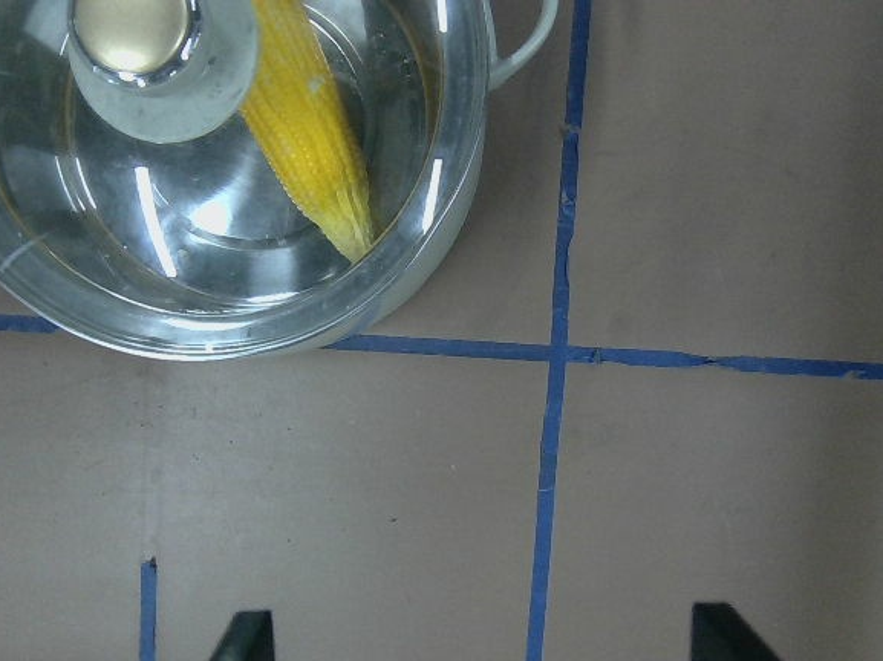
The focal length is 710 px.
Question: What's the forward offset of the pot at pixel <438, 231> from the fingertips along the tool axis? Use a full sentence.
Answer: For the fingertips to be even with the pot at pixel <438, 231>, the arm must advance 15 cm.

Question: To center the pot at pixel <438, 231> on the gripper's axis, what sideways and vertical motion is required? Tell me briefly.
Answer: Move 1 cm to the left and 10 cm up.

